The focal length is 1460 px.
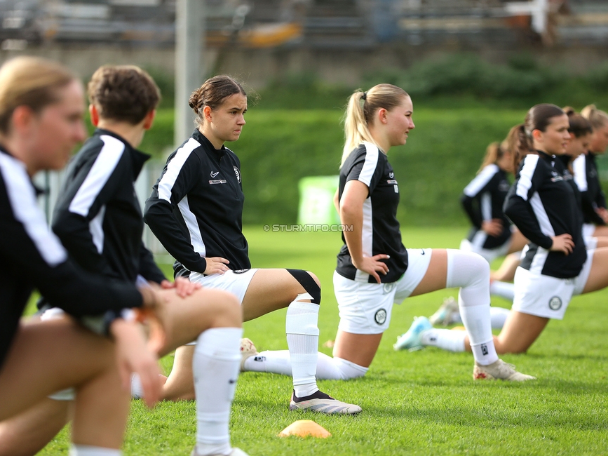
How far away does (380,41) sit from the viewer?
65988mm

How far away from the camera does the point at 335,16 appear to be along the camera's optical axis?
68058mm

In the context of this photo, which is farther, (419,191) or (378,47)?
(378,47)

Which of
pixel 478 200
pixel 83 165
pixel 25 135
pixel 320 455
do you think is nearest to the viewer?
pixel 25 135

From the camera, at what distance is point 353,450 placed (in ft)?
23.1

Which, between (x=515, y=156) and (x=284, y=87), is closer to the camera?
(x=515, y=156)

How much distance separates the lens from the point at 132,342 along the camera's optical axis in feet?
15.0

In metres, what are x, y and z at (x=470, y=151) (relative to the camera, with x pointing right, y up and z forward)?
(5.85, 2.70, 51.20)

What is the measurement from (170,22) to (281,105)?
9.17 metres

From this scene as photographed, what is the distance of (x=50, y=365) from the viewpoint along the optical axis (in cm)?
473

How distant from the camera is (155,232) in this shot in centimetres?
835

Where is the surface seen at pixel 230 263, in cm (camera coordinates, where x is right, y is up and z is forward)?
(-44, -21, 879)

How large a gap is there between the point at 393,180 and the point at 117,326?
5.68 meters

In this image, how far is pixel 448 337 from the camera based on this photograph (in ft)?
42.4

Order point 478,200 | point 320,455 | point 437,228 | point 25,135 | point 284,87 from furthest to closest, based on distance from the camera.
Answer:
point 284,87 → point 437,228 → point 478,200 → point 320,455 → point 25,135

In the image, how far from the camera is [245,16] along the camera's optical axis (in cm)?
6639

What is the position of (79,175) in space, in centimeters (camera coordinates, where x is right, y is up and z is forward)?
(-84, 20, 542)

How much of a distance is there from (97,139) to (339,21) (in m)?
62.3

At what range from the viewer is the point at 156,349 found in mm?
5377

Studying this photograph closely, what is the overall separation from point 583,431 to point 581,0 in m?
65.3

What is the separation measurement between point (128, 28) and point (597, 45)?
68.6ft

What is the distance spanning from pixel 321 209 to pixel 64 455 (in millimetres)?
39342

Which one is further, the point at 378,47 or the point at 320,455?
the point at 378,47
